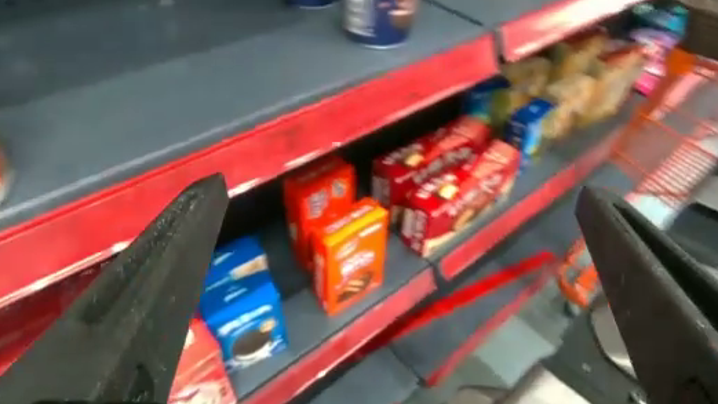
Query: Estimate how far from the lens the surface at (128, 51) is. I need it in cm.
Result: 41.3
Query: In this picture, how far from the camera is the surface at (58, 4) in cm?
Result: 47.1
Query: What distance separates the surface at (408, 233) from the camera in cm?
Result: 75.4
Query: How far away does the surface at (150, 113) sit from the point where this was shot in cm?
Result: 34.8
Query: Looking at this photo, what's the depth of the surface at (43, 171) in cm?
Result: 30.0
